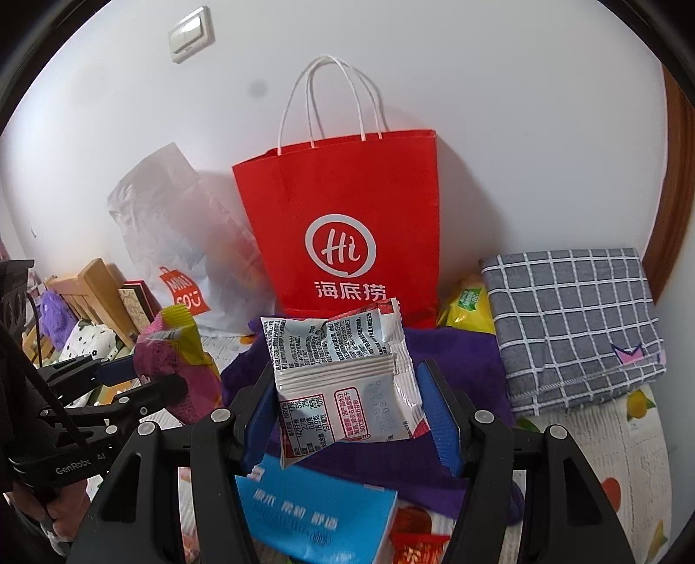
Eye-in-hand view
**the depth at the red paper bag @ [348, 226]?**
About 282mm.

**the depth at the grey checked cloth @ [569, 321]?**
About 281mm.

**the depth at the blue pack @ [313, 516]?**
About 158mm.

